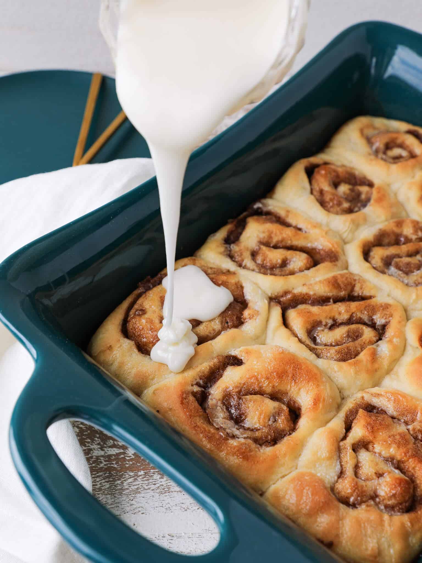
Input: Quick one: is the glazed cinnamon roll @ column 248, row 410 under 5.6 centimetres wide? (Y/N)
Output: N
